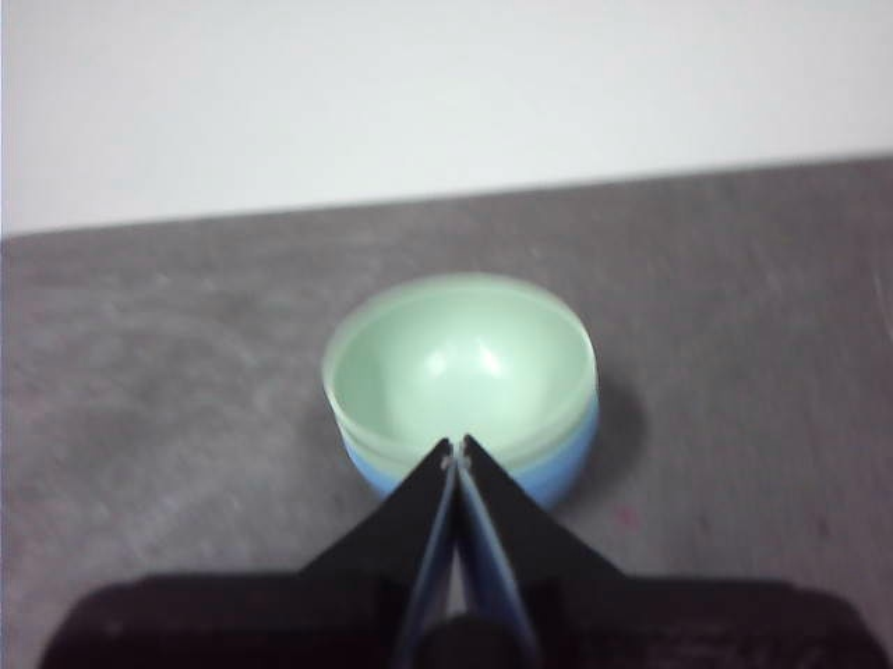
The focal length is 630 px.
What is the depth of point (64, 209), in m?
0.890
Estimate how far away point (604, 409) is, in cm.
40.2
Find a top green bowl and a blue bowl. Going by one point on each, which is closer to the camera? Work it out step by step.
Top green bowl: pixel (451, 356), depth: about 40.2 cm
Blue bowl: pixel (547, 480), depth: about 29.7 cm
Comparison: 29.7 < 40.2
Closer to the camera: blue bowl
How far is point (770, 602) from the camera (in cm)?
5.6
